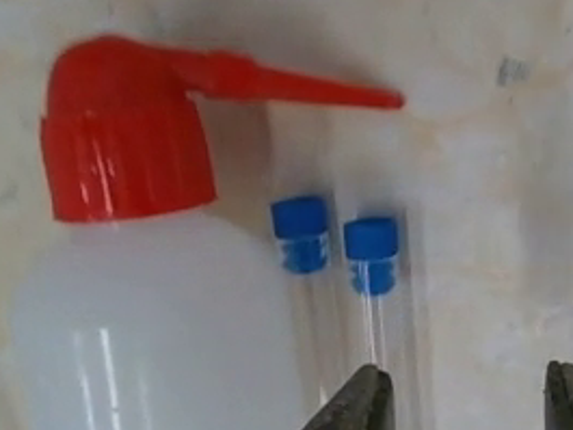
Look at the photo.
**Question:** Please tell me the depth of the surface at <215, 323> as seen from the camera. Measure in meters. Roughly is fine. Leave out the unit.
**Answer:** 0.21

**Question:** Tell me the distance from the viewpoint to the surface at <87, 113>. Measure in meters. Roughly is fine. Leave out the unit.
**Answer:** 0.20

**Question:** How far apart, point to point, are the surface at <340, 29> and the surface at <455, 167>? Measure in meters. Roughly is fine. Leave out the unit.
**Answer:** 0.04

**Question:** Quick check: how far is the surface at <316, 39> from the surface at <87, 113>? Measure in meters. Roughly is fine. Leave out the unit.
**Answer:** 0.06

